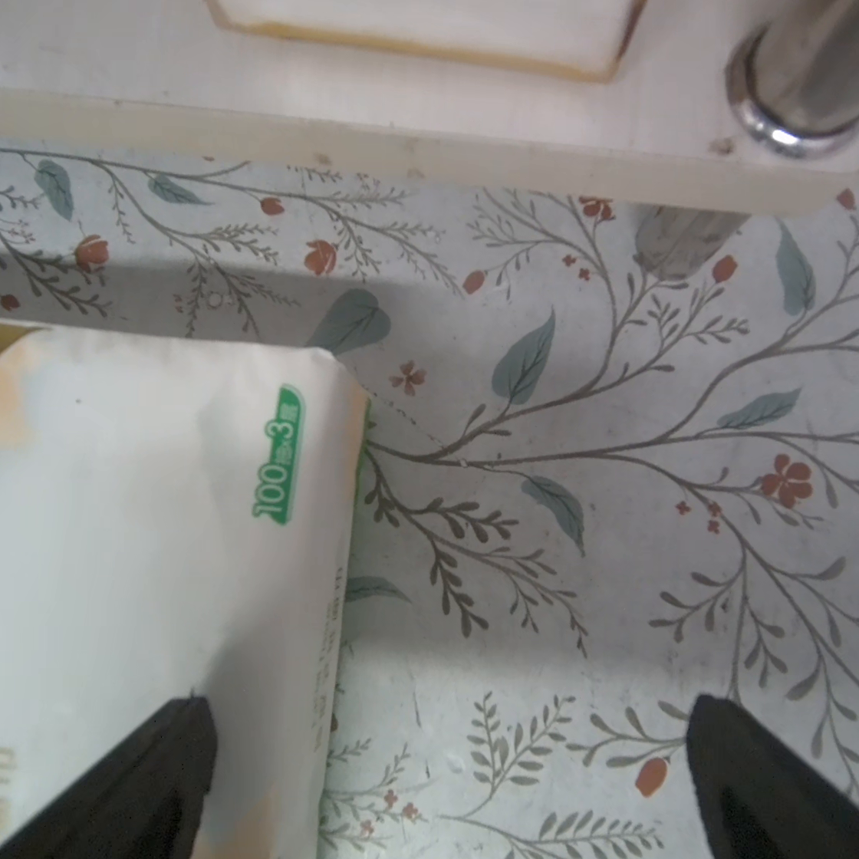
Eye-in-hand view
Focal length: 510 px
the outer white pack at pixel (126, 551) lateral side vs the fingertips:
left
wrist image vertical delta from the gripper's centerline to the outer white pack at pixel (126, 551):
up: 2.2 centimetres
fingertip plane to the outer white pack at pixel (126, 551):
2.2 centimetres
